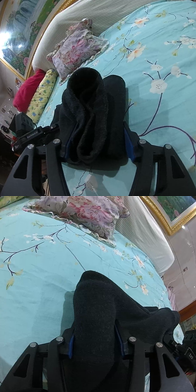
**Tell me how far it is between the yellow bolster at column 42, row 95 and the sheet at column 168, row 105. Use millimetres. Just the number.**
804

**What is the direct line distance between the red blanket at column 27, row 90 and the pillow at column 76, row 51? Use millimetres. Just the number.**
554

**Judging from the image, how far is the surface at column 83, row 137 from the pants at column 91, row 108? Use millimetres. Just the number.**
33

